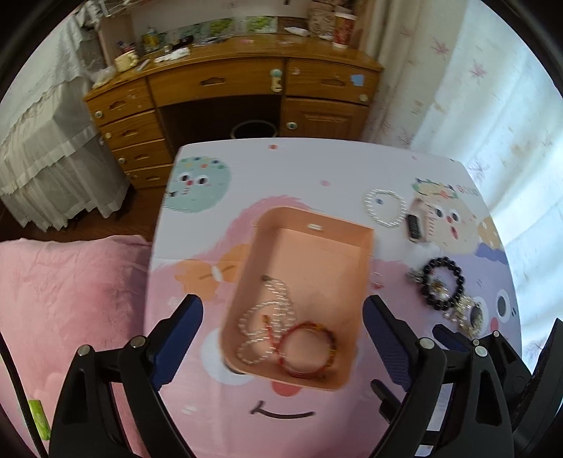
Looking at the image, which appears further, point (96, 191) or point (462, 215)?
point (96, 191)

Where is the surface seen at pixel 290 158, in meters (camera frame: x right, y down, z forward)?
(0.017, -0.134, 0.341)

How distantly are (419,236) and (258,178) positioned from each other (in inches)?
10.20

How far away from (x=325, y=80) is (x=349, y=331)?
75.1 centimetres

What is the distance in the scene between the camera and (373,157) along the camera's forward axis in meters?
0.357

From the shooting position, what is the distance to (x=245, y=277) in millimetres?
218

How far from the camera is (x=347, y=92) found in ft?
2.052

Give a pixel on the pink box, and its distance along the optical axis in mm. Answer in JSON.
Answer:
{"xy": [352, 247], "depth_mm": 266}

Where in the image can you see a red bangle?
(310, 347)

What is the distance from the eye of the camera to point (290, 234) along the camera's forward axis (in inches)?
10.78

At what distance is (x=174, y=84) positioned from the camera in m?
0.551

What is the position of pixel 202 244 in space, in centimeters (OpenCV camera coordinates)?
(-10.0, 0.7, 26.7)

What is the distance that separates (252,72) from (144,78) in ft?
1.299

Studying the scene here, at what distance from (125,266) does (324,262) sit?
440 millimetres

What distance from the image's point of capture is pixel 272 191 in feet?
1.008

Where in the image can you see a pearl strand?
(262, 321)

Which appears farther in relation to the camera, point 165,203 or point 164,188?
point 164,188

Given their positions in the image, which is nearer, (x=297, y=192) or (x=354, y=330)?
(x=354, y=330)

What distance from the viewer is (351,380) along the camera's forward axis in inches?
7.76

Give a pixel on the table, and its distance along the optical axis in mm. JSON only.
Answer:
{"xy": [282, 169], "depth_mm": 328}

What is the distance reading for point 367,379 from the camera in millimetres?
197
